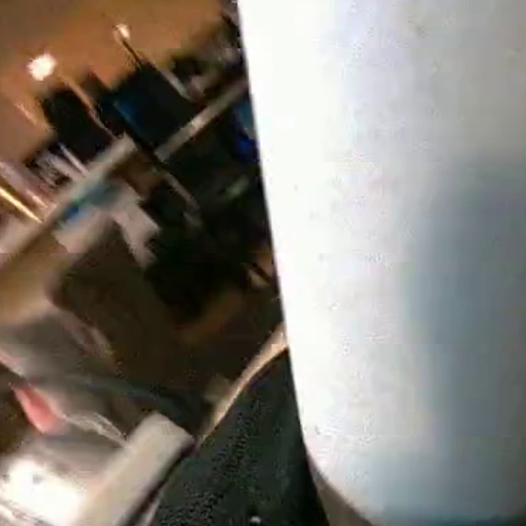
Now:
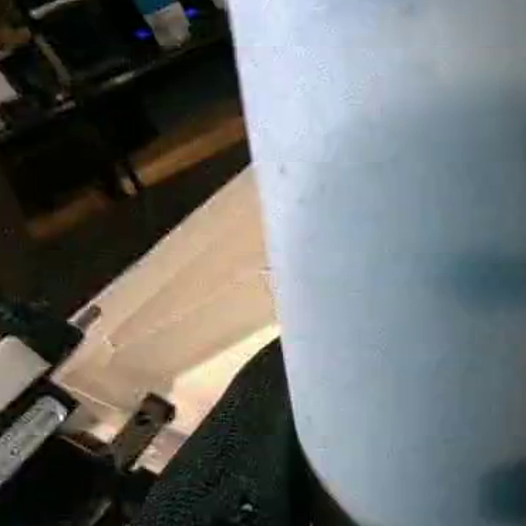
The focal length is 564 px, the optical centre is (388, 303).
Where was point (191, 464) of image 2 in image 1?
on the gripper
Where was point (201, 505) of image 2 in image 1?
on the gripper
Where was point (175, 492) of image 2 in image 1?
on the gripper
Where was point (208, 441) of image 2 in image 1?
on the gripper
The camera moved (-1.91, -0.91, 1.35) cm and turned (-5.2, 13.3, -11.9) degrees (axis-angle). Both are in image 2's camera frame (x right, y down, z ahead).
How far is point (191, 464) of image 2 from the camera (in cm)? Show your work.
Same point in image 1: it moves with the camera, so can't triangulate
Depth ≈ 6.5 cm
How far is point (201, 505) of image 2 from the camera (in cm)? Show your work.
Same point in image 1: it moves with the camera, so can't triangulate
Depth ≈ 5.9 cm
